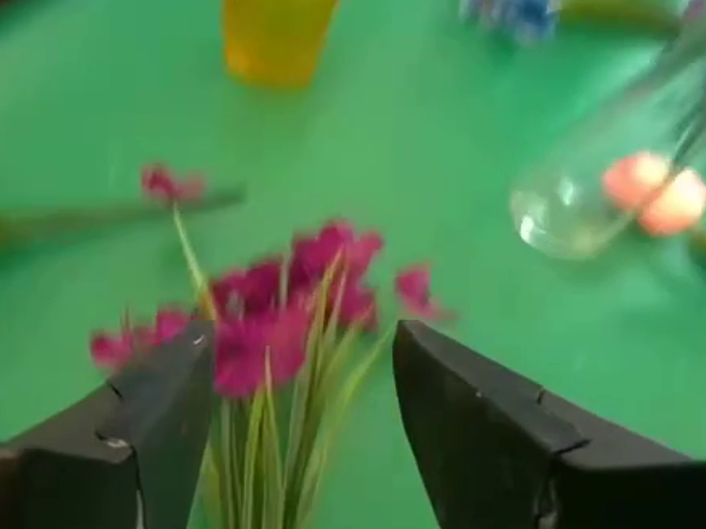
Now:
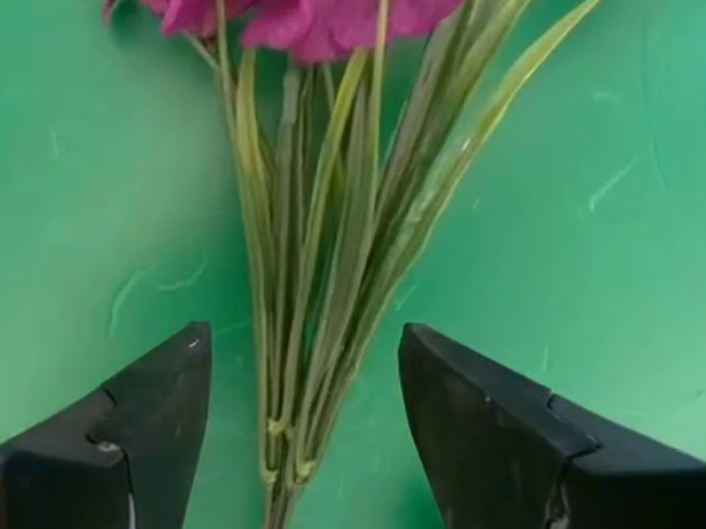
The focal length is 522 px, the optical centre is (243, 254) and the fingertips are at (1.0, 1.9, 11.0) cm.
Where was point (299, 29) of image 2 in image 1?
[227, 376]
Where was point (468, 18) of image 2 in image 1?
[316, 366]
